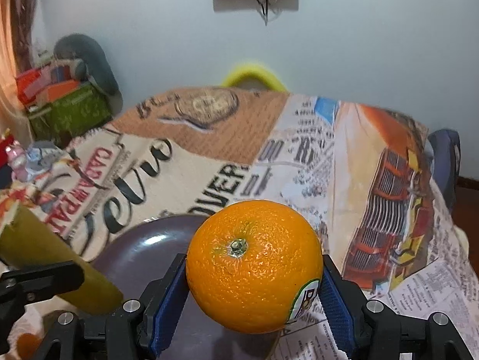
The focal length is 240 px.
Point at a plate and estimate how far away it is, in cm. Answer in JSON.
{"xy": [141, 249], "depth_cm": 23.5}
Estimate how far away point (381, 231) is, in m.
0.249
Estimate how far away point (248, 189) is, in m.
0.318
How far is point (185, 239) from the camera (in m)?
0.242
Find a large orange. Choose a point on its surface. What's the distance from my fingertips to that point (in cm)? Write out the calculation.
Where the fingertips would meet: pixel (253, 266), depth ~ 12.9 cm
Large orange: pixel (253, 265), depth ~ 8.6 cm
Ahead = object depth - fingertip depth = 8.6 - 12.9 = -4.3 cm
Right of the fingertips ~ 0.0 cm
Down from the fingertips ~ -1.3 cm
Total distance = sqrt(ahead**2 + right**2 + down**2) = sqrt((-4.3)**2 + 0.0**2 + (-1.3)**2) = 4.5 cm
